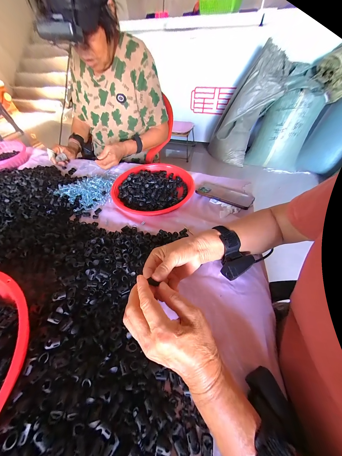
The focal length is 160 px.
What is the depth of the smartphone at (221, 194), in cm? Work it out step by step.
Edge pixels: (198, 187), (252, 203)
Actual size across the line of sight ≈ 17.2 cm
Size in the image = √((252 - 198)² + (203 - 187)²) = 56 px
Distance from the camera = focal length · actual size / size in the image = 160 · 17.2 / 56 = 49.1 cm
